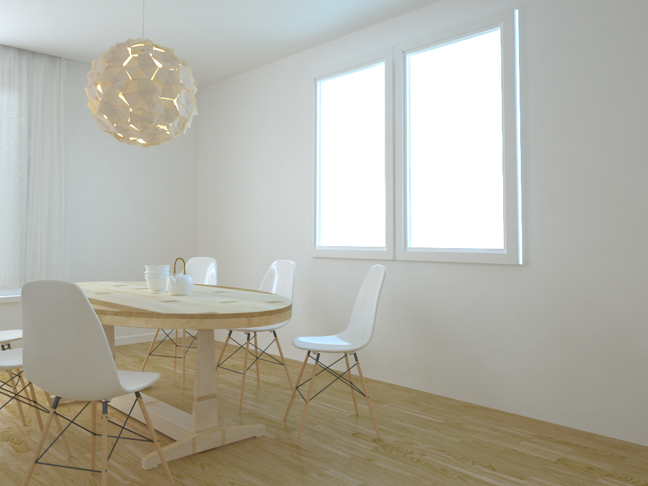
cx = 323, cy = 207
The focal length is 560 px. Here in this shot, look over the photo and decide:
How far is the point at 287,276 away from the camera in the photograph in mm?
3914

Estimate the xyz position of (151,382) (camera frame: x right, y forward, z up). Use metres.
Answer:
(-0.69, 2.24, -0.70)

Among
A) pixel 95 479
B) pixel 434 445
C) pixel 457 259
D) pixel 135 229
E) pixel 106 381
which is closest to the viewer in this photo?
pixel 106 381

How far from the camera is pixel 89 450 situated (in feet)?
9.09

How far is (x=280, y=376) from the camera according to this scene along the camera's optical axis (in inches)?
168

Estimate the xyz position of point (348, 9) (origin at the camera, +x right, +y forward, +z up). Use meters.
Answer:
(0.18, 4.04, 1.43)

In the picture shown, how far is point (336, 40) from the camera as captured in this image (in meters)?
4.64

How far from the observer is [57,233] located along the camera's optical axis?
5.08m

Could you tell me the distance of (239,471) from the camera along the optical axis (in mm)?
2522

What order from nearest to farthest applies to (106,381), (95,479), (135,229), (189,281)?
(106,381), (95,479), (189,281), (135,229)

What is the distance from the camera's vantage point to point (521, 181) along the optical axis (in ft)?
11.2

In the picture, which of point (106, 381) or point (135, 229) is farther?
point (135, 229)

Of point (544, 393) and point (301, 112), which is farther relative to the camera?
point (301, 112)

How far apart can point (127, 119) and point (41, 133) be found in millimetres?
2405

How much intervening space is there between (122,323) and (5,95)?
3327mm

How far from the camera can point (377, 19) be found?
4222 millimetres

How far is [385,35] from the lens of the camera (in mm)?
4253

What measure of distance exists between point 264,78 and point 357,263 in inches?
82.9

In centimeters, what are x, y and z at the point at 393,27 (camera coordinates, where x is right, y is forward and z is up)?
(52, 420, 135)

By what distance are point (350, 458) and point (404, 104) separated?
7.95 ft

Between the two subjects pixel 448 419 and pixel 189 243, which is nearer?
pixel 448 419

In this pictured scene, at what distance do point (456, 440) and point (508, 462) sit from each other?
339 mm

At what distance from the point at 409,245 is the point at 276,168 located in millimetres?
1675
